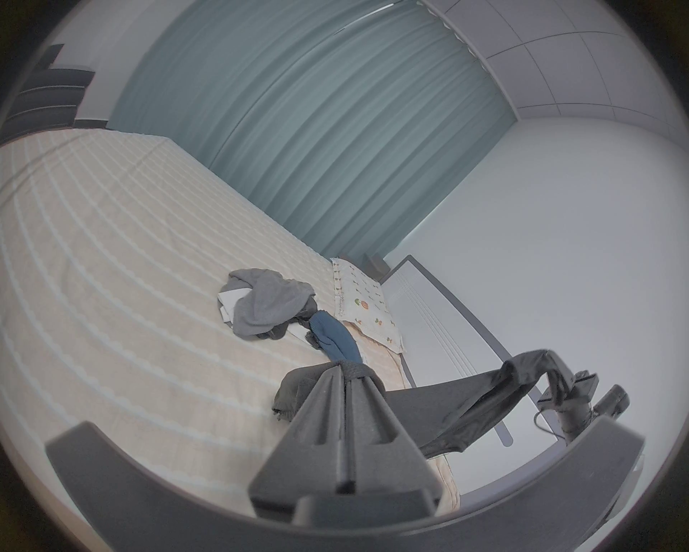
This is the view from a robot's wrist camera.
Prompt: What's the length of the vector from pixel column 172, row 248 to pixel column 336, row 289? In m, please. Reply in plain English.
Response: Best guess: 0.794 meters.

Prompt: Pixel column 479, row 341: more than 0.53 meters from the lens or not?
Response: yes

Prompt: how far apart pixel column 408, row 307 and pixel column 391, row 184
In m, please. Reply in plain English.
Response: ~1.029 meters

Prompt: Distance of pixel column 391, row 184 from the lens? In m, please. Reply in plain English.
Response: I'd say 1.468 meters.

Prompt: Straight-line distance, pixel column 388, row 290 to pixel column 218, row 340? In m, please. Reply in plain English.
Response: It's about 1.215 meters.

